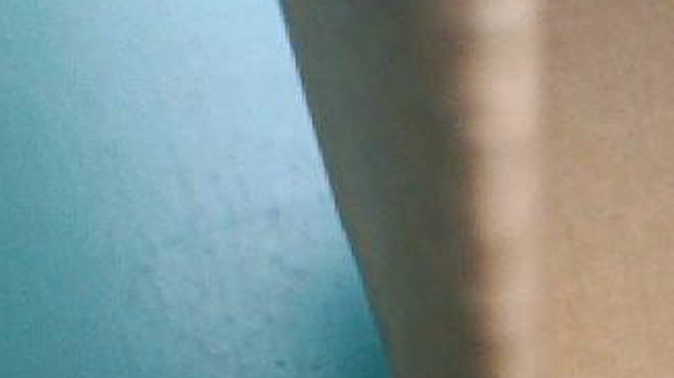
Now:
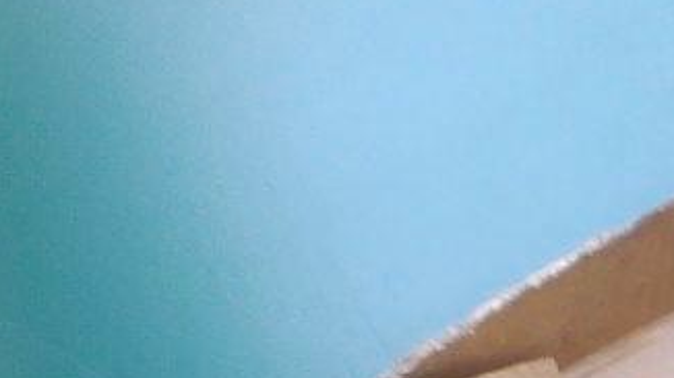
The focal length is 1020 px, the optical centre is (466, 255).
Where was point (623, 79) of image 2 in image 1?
out of view
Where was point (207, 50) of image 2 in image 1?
out of view
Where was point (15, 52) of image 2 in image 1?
out of view
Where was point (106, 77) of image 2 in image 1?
out of view
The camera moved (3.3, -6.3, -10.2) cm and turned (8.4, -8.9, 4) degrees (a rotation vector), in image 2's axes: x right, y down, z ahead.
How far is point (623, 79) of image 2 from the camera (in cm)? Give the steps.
Match in image 1: out of view, so can't triangulate
Depth ≈ 47.2 cm
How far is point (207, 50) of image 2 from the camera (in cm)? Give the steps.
Match in image 1: out of view, so can't triangulate
Depth ≈ 47.5 cm
